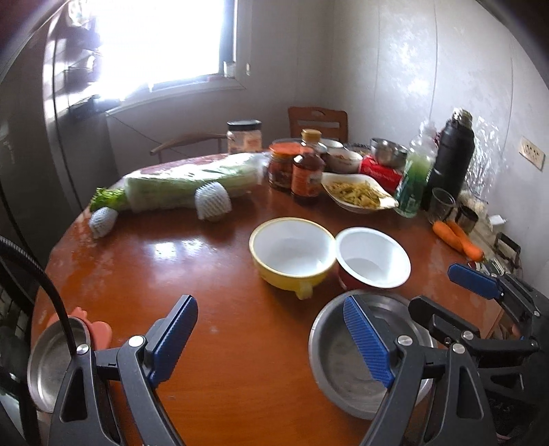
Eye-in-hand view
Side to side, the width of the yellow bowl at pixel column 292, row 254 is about 0.11 m.
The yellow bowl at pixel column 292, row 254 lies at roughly 0.31 m from the camera.
